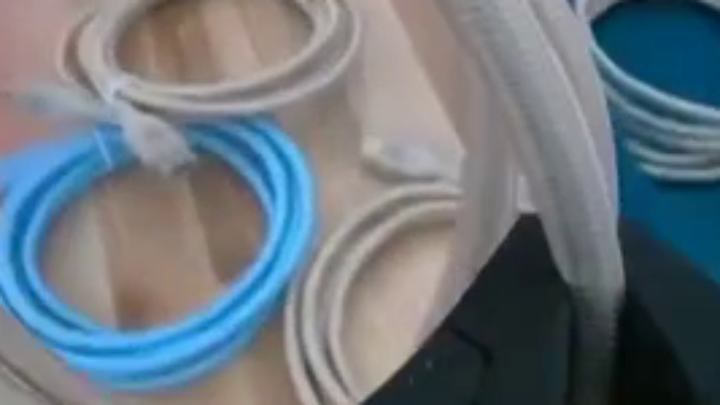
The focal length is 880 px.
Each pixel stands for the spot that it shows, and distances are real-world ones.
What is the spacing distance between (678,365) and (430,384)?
0.019 meters

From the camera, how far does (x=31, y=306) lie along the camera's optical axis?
0.400 meters

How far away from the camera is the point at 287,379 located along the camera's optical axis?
390mm

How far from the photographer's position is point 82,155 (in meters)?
0.439

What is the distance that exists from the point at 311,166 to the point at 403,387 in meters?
0.383

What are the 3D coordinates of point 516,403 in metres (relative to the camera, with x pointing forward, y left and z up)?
(0.062, -0.011, -0.014)

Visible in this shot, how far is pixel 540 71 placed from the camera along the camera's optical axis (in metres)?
0.080

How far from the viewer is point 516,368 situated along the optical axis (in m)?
0.067

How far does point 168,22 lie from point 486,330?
462mm

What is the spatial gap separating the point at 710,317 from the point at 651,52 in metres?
0.431

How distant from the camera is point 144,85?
1.405 feet

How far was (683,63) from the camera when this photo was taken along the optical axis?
1.525 feet

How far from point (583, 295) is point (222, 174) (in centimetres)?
37.5

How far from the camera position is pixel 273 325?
0.403 meters

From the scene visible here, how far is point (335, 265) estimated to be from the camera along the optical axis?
40.8 cm

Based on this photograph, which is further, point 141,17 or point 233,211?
point 141,17

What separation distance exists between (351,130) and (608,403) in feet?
1.234

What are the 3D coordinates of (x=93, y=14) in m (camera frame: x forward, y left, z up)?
(0.492, 0.142, 0.103)

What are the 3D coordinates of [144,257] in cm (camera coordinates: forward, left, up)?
(42.6, 9.6, -2.4)
